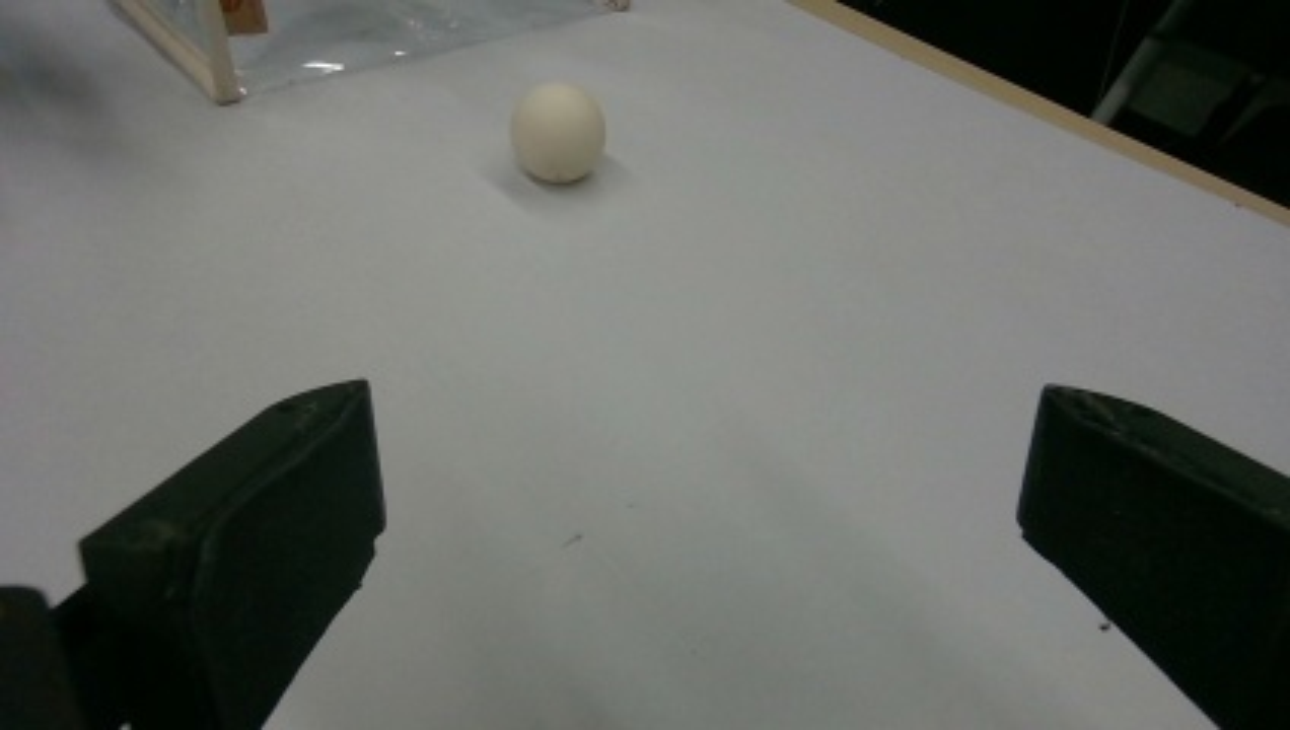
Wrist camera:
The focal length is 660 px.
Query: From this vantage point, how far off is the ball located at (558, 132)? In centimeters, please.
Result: About 26 cm.
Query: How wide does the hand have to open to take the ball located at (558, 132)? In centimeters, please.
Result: My estimate is 4 cm.
